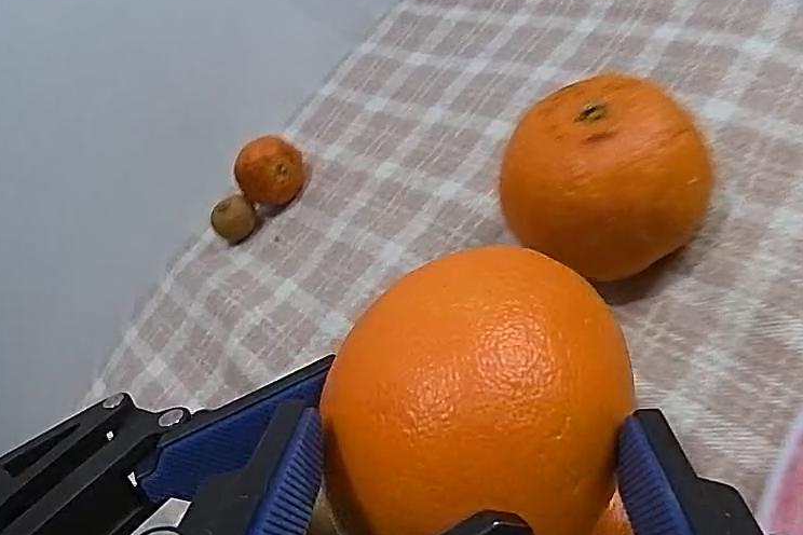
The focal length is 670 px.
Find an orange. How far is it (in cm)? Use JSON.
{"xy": [606, 165], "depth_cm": 20.0}
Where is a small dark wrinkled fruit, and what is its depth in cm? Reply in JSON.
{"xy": [233, 219], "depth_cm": 35.7}
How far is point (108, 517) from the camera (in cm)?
13.0
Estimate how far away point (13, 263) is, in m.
0.329
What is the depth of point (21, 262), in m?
0.332
